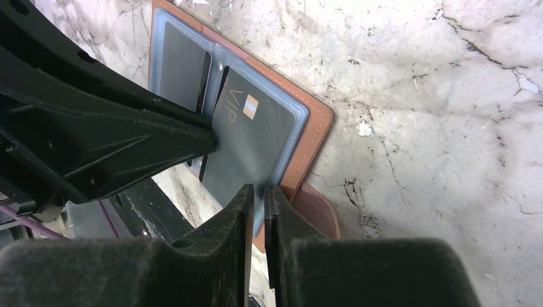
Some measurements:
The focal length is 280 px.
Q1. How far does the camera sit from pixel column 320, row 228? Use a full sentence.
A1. Pixel column 320, row 228 sits 13.8 cm from the camera.

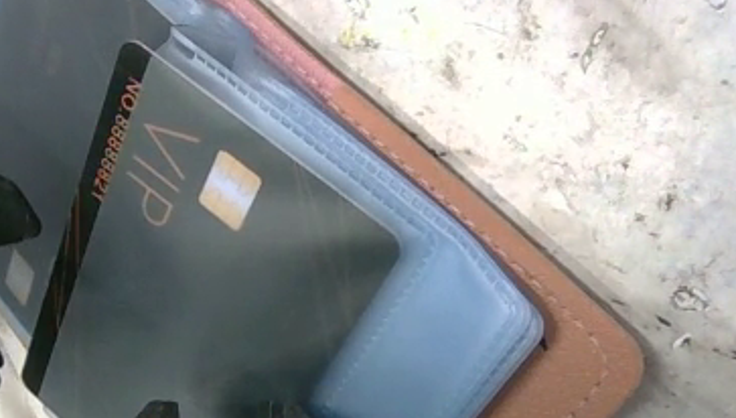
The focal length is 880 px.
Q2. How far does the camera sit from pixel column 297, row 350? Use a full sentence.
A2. Pixel column 297, row 350 sits 13.9 cm from the camera.

